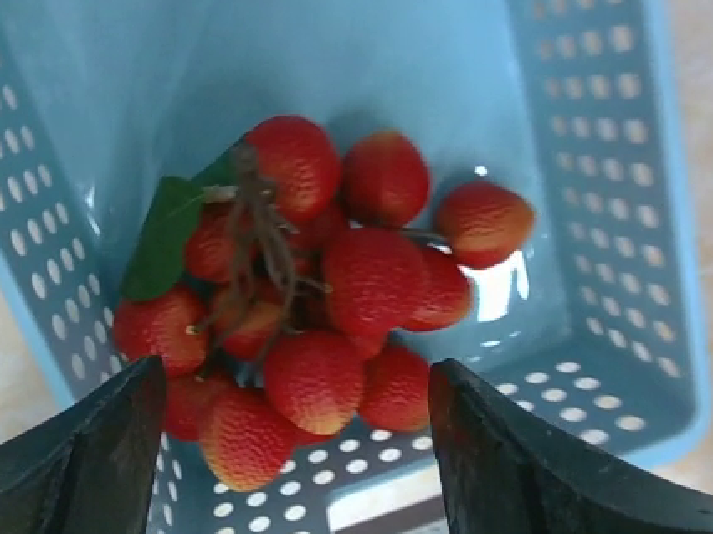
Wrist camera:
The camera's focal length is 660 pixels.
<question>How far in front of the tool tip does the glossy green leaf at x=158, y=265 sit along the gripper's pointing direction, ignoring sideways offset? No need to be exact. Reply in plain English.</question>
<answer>Estimated 67 millimetres.</answer>
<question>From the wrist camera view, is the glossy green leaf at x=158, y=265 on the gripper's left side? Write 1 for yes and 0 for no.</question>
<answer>1</answer>
